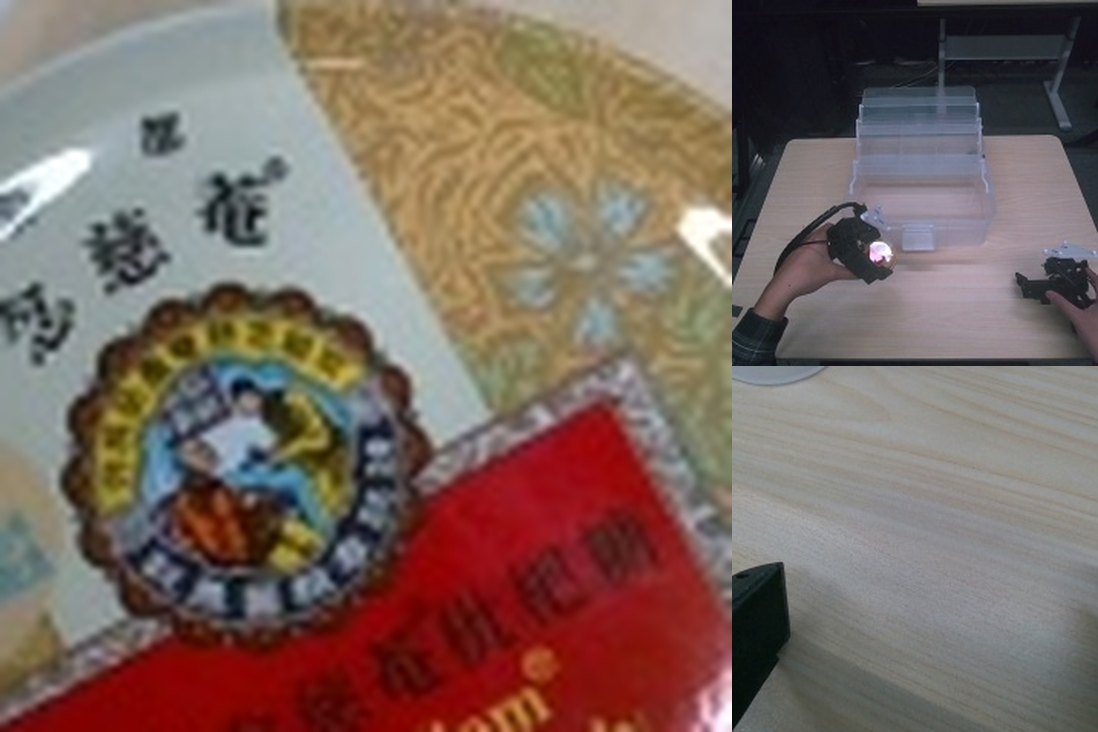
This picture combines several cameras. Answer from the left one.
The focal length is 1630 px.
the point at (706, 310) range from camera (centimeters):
8.1
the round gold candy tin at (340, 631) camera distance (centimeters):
7.7
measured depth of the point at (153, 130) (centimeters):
7.9
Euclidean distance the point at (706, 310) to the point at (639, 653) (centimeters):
1.7
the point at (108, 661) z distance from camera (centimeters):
7.6
